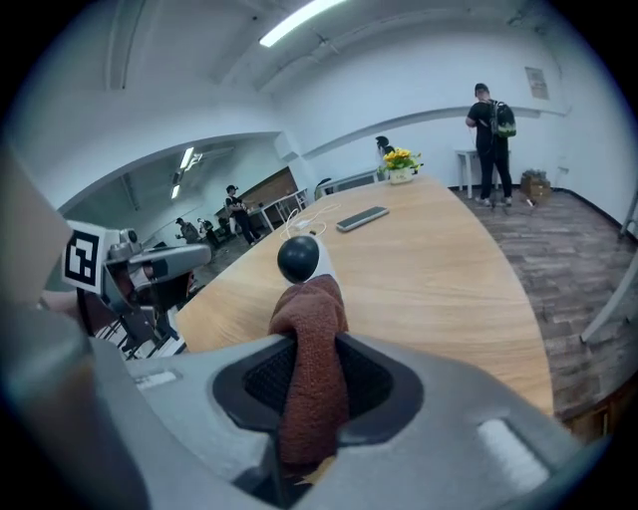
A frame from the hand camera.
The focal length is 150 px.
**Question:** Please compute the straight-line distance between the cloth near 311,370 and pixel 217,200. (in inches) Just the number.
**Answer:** 273.1

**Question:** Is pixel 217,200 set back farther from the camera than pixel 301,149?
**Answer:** Yes

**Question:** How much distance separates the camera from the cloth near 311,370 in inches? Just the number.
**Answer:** 2.9

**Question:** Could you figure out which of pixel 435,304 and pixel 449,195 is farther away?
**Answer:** pixel 449,195

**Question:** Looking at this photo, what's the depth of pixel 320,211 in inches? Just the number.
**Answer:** 29.4

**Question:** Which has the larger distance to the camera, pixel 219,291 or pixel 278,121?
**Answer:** pixel 278,121

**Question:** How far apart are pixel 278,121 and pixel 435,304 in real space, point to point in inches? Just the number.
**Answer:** 148.6

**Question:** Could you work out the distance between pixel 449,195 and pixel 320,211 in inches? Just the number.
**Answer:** 21.8

